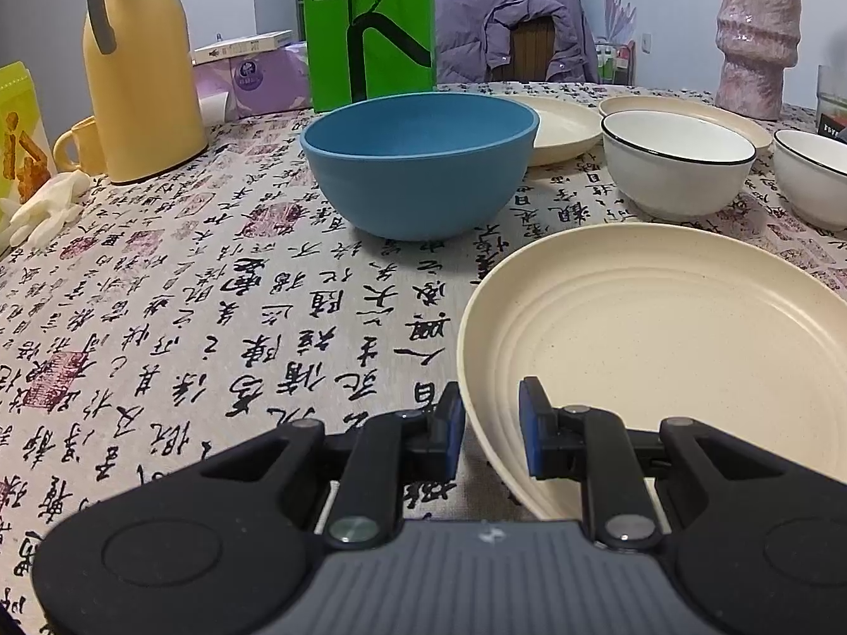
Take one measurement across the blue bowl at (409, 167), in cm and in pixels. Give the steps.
Physical span ≈ 12.5 cm
Edges: (310, 166), (526, 166)
Span in the image = 526 − 310 = 216 px
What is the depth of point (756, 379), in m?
0.183
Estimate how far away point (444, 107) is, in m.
0.347
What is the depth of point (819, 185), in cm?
29.2
